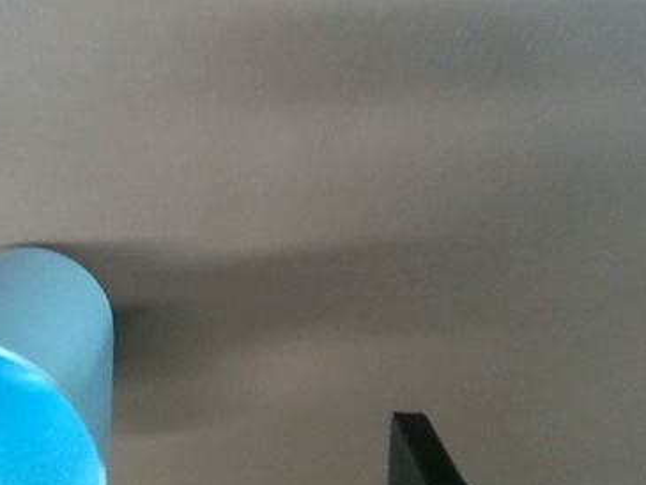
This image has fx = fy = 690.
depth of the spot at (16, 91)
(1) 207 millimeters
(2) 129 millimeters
(1) 207 millimeters
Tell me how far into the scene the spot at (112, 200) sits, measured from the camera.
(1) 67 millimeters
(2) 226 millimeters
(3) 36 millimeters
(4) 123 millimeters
(2) 226 millimeters
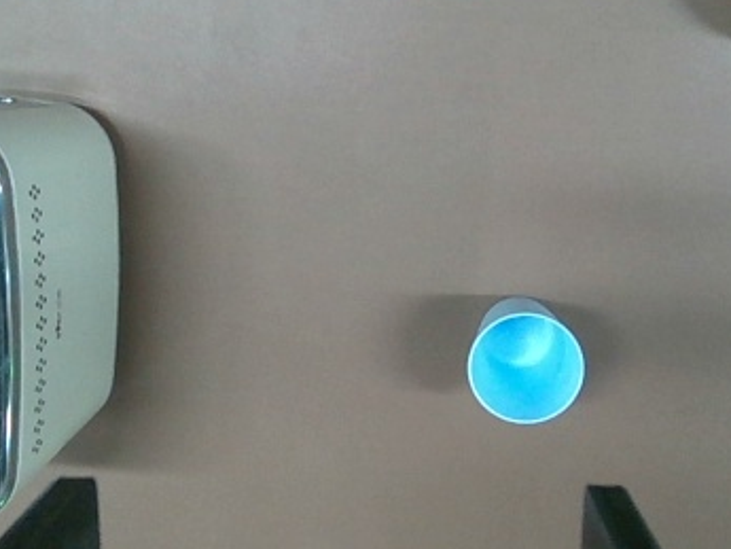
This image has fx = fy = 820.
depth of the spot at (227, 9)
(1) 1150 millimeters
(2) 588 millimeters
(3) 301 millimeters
(2) 588 millimeters
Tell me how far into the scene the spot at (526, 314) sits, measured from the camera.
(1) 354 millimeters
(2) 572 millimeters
(2) 572 millimeters
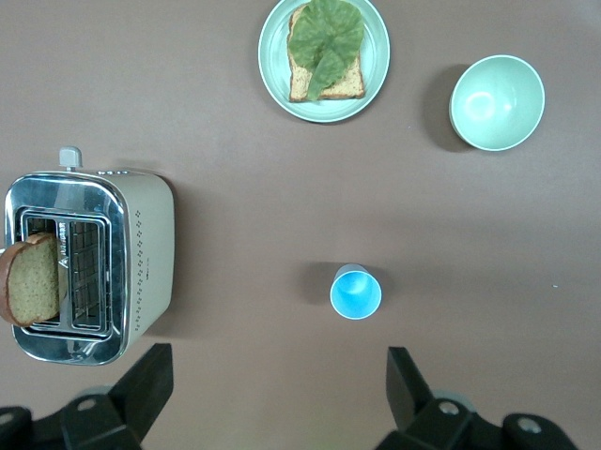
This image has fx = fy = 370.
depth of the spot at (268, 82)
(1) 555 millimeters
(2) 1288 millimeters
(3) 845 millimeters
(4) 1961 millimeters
(1) 555 millimeters
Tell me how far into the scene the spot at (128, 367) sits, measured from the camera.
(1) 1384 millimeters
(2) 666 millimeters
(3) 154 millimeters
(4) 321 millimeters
(2) 666 millimeters
